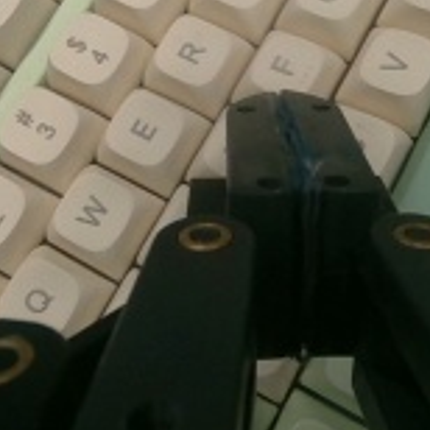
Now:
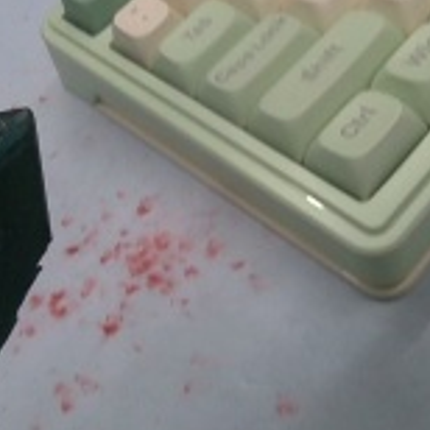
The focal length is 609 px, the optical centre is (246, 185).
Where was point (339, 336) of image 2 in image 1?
out of view
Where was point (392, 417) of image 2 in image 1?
out of view
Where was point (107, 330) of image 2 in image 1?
out of view
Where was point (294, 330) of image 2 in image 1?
out of view
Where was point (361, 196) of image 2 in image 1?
out of view
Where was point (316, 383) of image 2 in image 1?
out of view
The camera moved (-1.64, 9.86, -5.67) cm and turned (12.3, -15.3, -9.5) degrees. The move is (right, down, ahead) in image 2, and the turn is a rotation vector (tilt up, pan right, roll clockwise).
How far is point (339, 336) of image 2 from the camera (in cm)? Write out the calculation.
Same point in image 1: out of view, so can't triangulate
Estimated depth: about 13.6 cm
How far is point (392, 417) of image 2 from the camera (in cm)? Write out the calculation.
Same point in image 1: out of view, so can't triangulate
Estimated depth: about 12.3 cm
